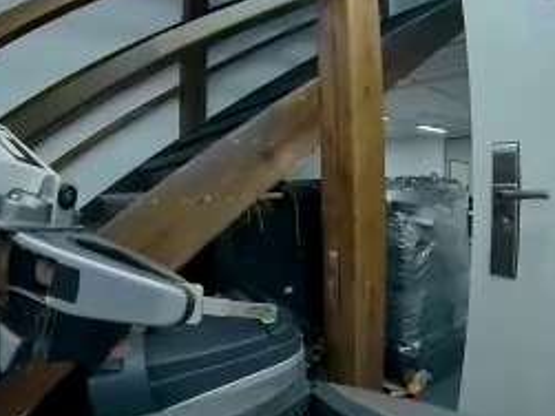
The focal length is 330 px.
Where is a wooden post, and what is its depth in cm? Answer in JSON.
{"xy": [350, 16], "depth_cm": 95.0}
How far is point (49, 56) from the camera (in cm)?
148.1
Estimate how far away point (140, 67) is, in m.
0.632
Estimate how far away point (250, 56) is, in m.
2.199
